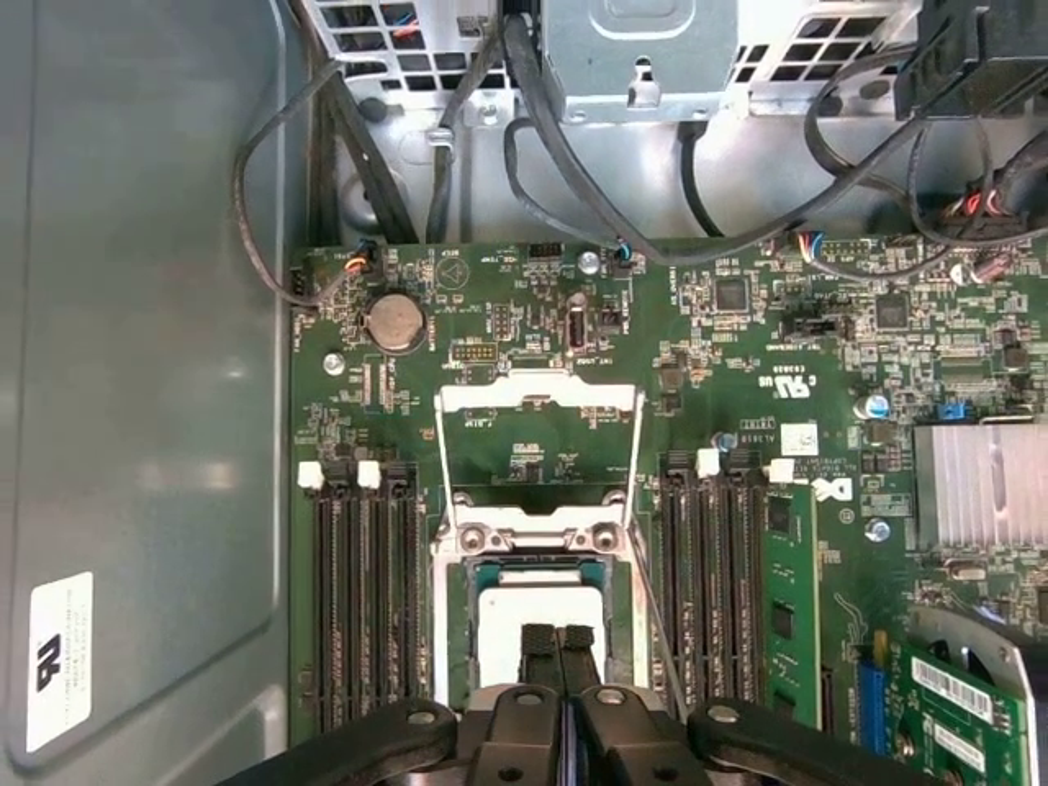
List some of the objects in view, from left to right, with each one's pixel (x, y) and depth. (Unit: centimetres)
black memory slot: [323, 529], 23.1 cm
black cable: [329, 71], 23.1 cm
black memory slot: [356, 655], 22.9 cm
black memory slot: [379, 529], 23.1 cm
black cable: [383, 194], 25.3 cm
black memory slot: [406, 601], 23.0 cm
black cable: [488, 54], 22.2 cm
black cable: [523, 61], 17.2 cm
black cable: [534, 208], 19.1 cm
black cable: [688, 133], 24.9 cm
black memory slot: [713, 544], 22.9 cm
black memory slot: [740, 528], 22.7 cm
green motherboard: [749, 465], 22.8 cm
black cable: [827, 158], 22.7 cm
blue connector: [871, 680], 21.9 cm
black cable: [917, 218], 22.8 cm
black cable: [929, 262], 23.0 cm
blue connector: [947, 411], 22.6 cm
silver heat sink: [983, 485], 21.9 cm
black cable: [1032, 158], 22.0 cm

